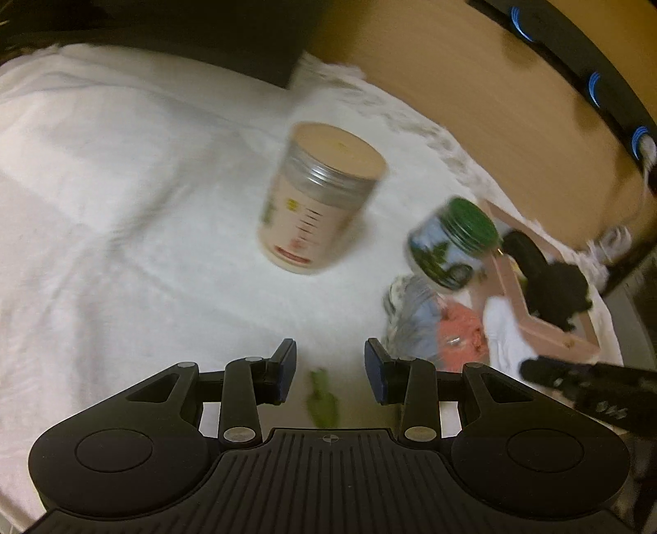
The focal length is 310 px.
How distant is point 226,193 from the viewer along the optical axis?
0.901 ft

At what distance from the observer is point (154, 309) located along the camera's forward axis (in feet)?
0.60

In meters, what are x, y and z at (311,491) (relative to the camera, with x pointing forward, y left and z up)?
(0.044, 0.003, -0.040)

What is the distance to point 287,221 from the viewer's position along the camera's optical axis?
8.67 inches

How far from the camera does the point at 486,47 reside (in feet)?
1.00

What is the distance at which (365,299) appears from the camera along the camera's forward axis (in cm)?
26.9

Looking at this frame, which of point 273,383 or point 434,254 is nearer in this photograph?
point 273,383

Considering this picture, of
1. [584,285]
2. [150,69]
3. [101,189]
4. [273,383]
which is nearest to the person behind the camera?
[273,383]

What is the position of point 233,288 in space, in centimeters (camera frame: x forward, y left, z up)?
(22.2, 7.2, -1.6)

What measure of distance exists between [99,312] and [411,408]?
0.20 meters

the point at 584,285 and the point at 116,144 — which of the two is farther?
the point at 584,285

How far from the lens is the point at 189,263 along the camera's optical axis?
8.55 inches

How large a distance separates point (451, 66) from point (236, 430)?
0.47 m

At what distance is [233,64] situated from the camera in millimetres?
288

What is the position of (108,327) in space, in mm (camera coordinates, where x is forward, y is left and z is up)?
(158, 145, -38)

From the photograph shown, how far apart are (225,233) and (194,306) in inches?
2.99

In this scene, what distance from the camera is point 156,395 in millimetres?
72

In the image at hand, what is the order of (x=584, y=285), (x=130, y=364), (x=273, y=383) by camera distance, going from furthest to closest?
(x=584, y=285) > (x=130, y=364) > (x=273, y=383)

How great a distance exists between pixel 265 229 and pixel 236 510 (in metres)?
0.22

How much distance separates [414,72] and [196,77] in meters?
0.30

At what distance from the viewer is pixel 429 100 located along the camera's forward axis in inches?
15.13

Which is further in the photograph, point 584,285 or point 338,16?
point 338,16

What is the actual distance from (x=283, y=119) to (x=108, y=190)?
0.768 feet
